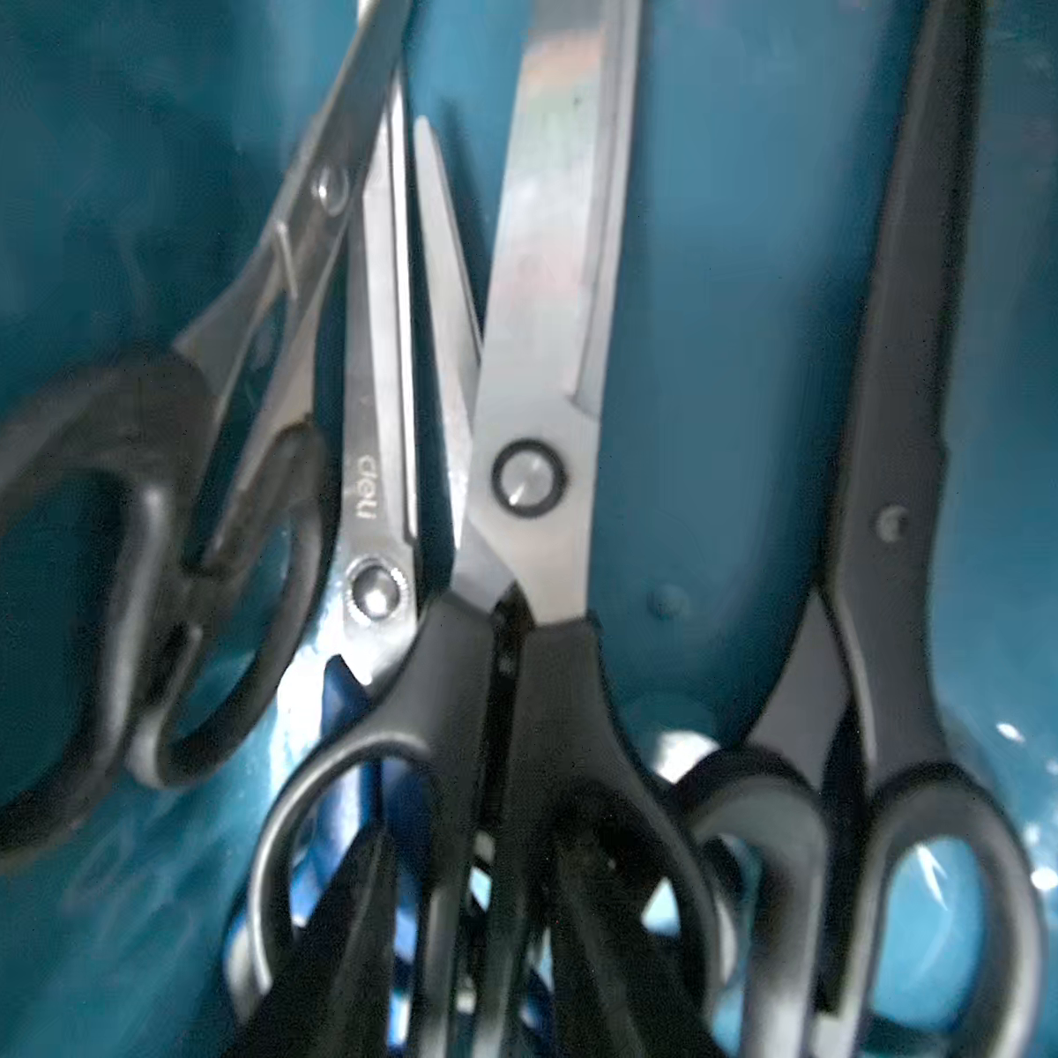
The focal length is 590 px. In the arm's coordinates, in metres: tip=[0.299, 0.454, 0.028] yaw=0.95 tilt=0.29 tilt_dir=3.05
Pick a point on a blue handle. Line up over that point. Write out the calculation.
Blue handle: at (339, 704)
Where the gripper would land: (452, 856)
Gap right in the picture ~ -0.017 m
Gap up in the picture ~ 0.024 m
Picture right, in the arm's axes = (cos(yaw), sin(yaw)) = (cos(0.95), sin(0.95)) = (0.582, 0.813)
Picture up, in the arm's axes = (-sin(yaw), cos(yaw)) = (-0.813, 0.582)
Move = gap right * picture right + gap up * picture up = -0.017 * (0.582, 0.813) + 0.024 * (-0.813, 0.582) = (-0.029, 0.000) m
New position = tip + move = (0.299, 0.454) + (-0.029, 0.000) = (0.270, 0.454) m
Length of the move = sqrt((-0.029)**2 + 0.000**2) = 0.029 m
Lined up before the move (within 0.02 m)? 0.029 >= 0.02, so no
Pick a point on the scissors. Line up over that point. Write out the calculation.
Scissors: at (535, 477)
Where the gripper would land: (452, 856)
Gap right in the picture ~ 0.012 m
Gap up in the picture ~ 0.058 m
Picture right, in the arm's axes = (cos(yaw), sin(yaw)) = (cos(0.95), sin(0.95)) = (0.582, 0.813)
Picture up, in the arm's axes = (-sin(yaw), cos(yaw)) = (-0.813, 0.582)
Move = gap right * picture right + gap up * picture up = 0.012 * (0.582, 0.813) + 0.058 * (-0.813, 0.582) = (-0.040, 0.044) m
New position = tip + move = (0.299, 0.454) + (-0.040, 0.044) = (0.259, 0.498) m
Length of the move = sqrt((-0.040)**2 + 0.044**2) = 0.059 m
Lined up before the move (within 0.02 m)? 0.059 >= 0.02, so no
